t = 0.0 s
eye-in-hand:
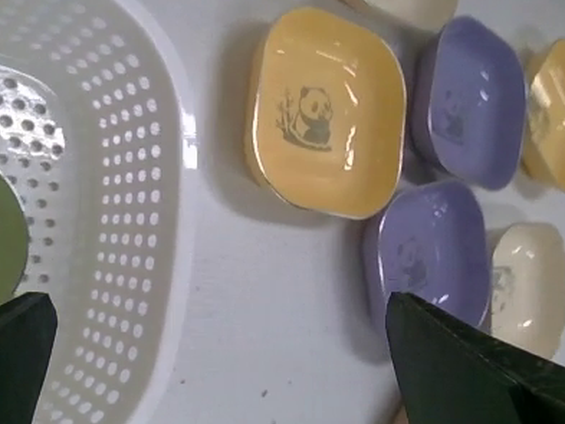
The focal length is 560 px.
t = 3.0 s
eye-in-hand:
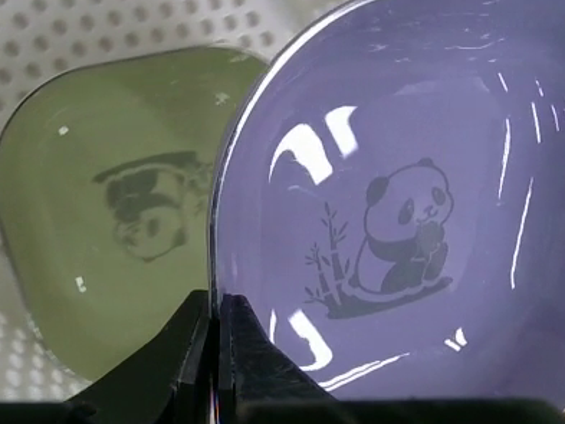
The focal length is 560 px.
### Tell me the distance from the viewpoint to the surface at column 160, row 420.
~65 mm

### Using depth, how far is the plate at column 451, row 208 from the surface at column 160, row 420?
~132 mm

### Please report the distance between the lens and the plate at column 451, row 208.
~176 mm

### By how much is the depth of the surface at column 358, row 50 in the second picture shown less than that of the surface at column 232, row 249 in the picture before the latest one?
253 mm

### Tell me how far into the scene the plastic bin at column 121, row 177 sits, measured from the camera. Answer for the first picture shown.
~292 mm

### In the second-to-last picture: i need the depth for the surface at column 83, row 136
~312 mm

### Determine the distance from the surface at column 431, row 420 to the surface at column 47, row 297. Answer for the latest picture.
~250 mm

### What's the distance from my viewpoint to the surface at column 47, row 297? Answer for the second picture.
~251 mm

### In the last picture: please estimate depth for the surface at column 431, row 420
~33 mm

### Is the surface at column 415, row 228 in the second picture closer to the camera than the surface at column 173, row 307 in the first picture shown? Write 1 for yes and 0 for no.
1

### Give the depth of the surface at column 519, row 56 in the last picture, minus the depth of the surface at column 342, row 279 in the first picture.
-301 mm

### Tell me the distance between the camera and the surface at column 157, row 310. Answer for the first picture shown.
~271 mm

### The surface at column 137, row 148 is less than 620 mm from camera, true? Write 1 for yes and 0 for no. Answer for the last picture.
1

